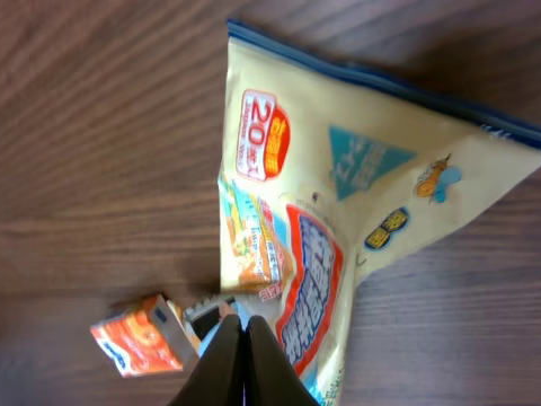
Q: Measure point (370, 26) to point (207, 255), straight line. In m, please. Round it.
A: I get 0.16 m.
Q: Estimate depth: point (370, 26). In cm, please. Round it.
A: It's 16 cm away.
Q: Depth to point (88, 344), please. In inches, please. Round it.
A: Estimated at 13 in.
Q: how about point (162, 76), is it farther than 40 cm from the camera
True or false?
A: false
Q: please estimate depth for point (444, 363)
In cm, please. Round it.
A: 22 cm or so.
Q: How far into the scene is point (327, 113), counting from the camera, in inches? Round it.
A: I'd say 5 in.
